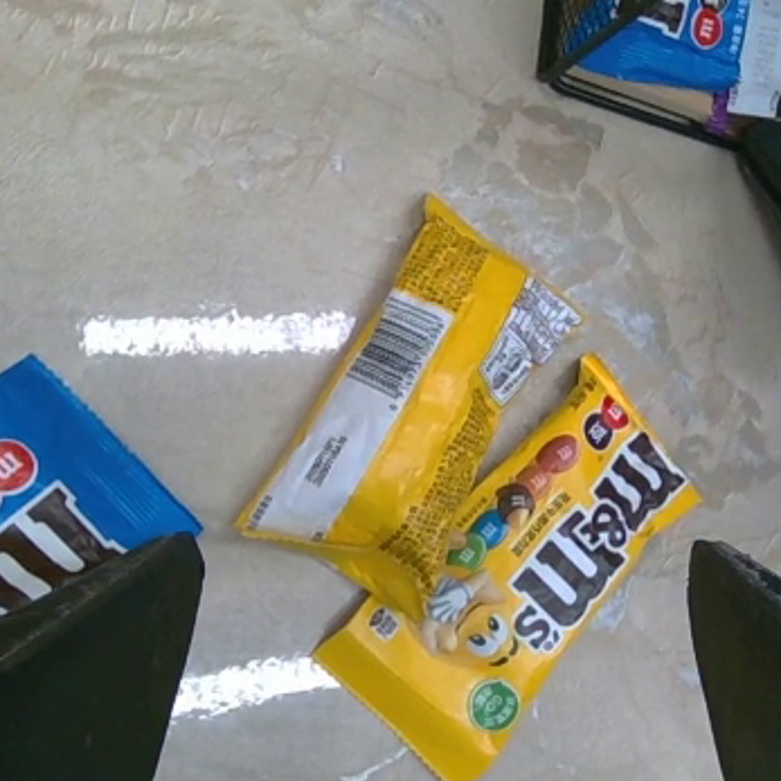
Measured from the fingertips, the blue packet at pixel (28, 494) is 13 cm away.
